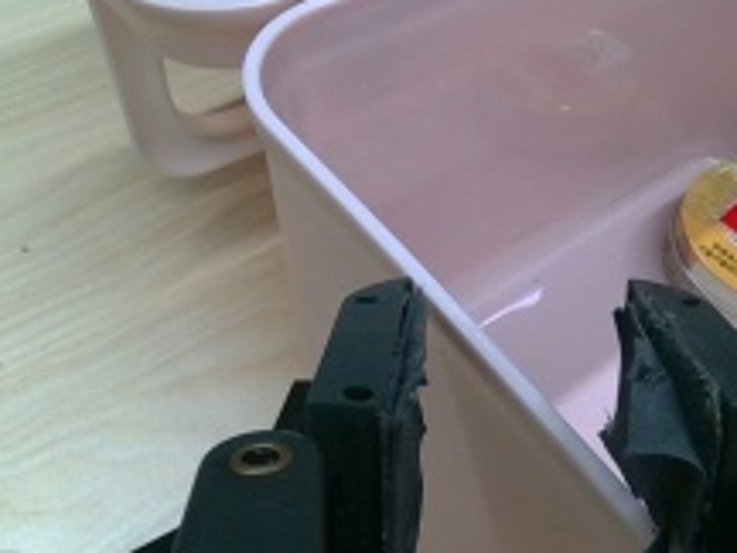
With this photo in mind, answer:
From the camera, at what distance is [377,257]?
10.9 centimetres

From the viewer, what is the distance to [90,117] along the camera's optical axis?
31.7 cm

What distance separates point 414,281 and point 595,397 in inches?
6.11

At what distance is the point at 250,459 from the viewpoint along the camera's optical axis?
7.2 cm

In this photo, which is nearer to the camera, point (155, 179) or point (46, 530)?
point (46, 530)

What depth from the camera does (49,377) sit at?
9.54 inches

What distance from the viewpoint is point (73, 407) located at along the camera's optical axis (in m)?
0.24

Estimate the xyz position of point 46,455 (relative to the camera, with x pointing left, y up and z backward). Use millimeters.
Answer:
(93, -53, -226)

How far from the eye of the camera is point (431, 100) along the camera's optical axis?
196mm

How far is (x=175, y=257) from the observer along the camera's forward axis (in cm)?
27.2

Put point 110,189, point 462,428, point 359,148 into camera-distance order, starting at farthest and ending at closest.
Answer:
point 110,189, point 359,148, point 462,428

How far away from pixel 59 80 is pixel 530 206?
21.0 centimetres

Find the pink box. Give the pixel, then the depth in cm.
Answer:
(417,155), 20.5 cm

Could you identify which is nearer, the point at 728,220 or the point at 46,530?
the point at 46,530

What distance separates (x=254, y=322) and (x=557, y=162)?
115 mm

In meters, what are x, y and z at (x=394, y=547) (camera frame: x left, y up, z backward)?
(-0.003, -0.028, -0.075)

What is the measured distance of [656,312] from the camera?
89 millimetres

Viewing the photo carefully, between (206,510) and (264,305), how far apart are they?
0.642 feet
